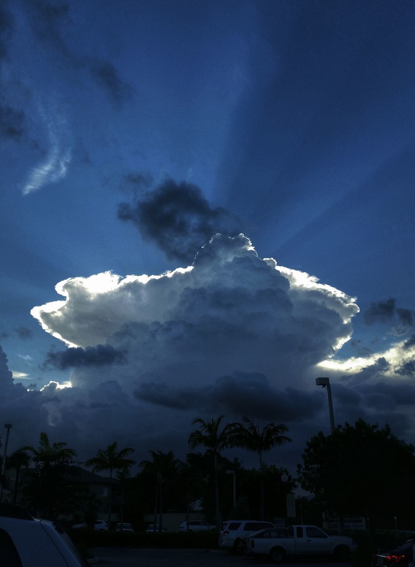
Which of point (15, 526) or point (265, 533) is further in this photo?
point (265, 533)

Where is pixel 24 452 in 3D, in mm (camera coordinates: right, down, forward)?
(-21702, 19998, 63469)

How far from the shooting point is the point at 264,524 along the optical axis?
29688 mm

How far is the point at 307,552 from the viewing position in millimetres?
24125

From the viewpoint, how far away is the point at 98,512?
6938cm

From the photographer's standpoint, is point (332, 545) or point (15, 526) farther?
point (332, 545)

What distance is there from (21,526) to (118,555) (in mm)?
27921

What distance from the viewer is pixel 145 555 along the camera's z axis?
27938 millimetres

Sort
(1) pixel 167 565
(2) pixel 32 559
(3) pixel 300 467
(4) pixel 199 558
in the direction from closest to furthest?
1. (2) pixel 32 559
2. (1) pixel 167 565
3. (4) pixel 199 558
4. (3) pixel 300 467

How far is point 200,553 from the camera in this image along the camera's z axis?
1193 inches

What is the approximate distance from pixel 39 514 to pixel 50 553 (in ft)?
94.5

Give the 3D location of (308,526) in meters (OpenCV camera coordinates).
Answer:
(4.61, 11.12, 24.50)

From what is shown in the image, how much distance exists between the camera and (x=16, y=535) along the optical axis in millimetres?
3293

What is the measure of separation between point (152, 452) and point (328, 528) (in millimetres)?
21208

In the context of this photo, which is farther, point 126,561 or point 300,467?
point 300,467

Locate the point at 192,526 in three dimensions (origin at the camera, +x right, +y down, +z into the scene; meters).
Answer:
(-1.50, 24.12, 53.34)

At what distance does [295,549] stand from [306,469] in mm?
13882

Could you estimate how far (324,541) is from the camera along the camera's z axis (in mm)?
24266

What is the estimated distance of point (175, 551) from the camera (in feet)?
103

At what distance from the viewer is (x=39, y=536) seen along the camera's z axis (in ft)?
11.0

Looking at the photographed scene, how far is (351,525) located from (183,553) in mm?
16320

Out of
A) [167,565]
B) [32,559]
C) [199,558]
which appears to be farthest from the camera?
[199,558]

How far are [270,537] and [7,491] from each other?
54955mm
